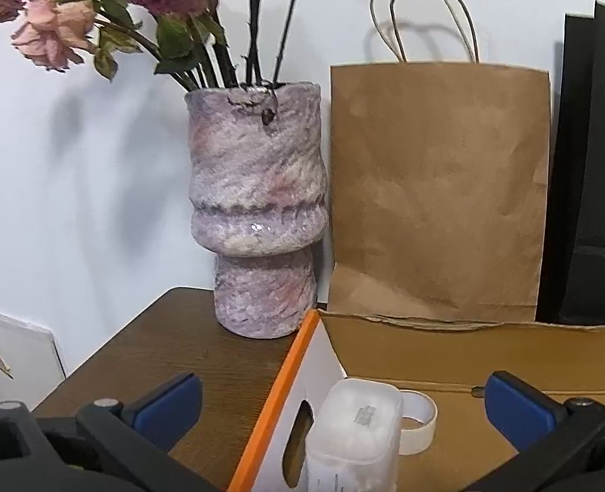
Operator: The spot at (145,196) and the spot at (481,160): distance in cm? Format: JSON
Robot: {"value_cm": 41.7}
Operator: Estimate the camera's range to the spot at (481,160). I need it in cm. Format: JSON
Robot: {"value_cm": 35.7}
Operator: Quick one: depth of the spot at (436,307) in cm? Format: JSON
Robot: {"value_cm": 39.7}
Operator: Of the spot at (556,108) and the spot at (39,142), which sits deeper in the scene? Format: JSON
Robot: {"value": "spot at (39,142)"}
